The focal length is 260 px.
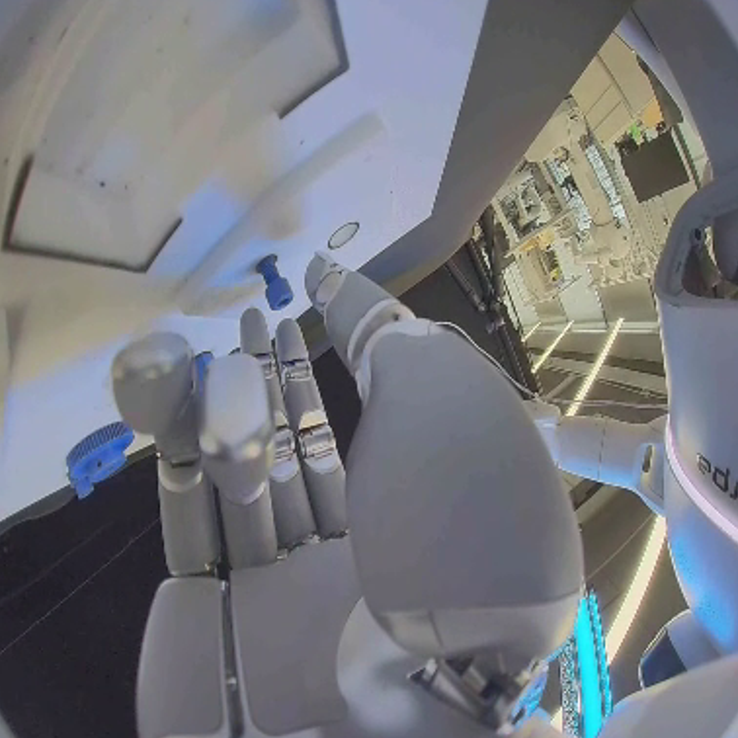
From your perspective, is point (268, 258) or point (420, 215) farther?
point (420, 215)

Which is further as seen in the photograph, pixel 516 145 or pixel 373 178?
pixel 516 145

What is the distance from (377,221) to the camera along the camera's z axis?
0.182 meters

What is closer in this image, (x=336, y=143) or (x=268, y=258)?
(x=336, y=143)

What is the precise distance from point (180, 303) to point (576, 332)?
4843 mm

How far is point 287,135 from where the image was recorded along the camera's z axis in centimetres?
6.8

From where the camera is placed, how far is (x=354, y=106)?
0.251 ft

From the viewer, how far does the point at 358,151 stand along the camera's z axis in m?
0.100

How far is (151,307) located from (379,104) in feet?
0.379

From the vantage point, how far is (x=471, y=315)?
696 mm

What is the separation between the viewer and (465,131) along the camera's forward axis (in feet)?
0.448

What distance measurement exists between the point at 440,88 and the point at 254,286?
0.416 ft

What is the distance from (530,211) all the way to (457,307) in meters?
3.225

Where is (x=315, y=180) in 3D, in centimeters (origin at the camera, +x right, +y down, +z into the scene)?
(-2.2, -6.4, 10.0)

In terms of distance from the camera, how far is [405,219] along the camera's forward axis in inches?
8.53

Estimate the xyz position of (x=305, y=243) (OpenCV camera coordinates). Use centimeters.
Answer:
(-3.6, -5.7, 14.0)

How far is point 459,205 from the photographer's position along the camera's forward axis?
28.6 cm
